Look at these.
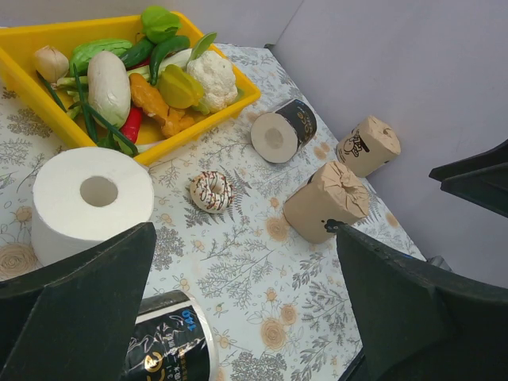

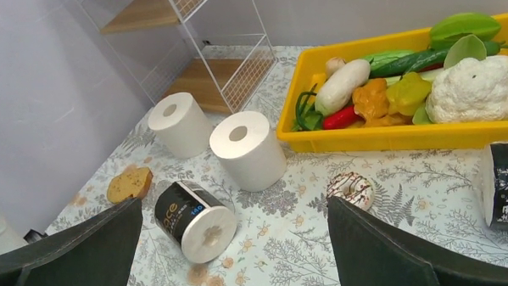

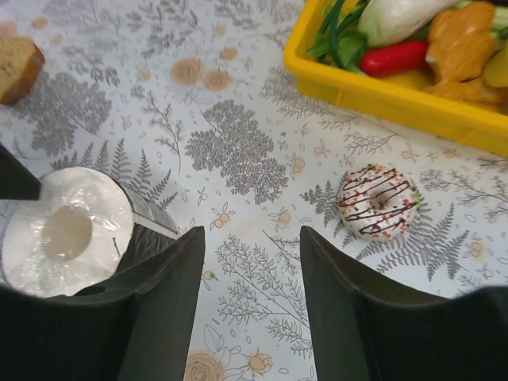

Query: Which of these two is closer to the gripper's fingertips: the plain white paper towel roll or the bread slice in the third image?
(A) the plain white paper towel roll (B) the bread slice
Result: A
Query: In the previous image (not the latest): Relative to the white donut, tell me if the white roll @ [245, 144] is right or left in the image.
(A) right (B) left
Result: B
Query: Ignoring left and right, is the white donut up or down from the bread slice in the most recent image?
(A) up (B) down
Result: B
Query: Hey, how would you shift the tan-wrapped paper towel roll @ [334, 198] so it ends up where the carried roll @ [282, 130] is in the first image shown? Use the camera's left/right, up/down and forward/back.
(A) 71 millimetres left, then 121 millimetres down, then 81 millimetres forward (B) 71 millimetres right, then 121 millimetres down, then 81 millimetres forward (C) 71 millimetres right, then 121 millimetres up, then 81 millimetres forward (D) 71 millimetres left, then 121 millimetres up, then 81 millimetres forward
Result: D
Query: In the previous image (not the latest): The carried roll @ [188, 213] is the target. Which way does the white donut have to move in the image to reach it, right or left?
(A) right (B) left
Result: B
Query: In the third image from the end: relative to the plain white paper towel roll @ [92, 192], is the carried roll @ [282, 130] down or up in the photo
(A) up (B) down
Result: A
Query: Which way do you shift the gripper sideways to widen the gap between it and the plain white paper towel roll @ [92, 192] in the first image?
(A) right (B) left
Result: A
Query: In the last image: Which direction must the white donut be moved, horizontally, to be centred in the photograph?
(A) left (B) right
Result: A
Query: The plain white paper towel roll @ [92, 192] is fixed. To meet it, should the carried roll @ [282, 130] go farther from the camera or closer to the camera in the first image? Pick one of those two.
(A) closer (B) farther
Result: A
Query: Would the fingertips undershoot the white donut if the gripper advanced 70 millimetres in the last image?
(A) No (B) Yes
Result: B
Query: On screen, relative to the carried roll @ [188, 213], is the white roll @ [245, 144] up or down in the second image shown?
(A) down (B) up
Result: B
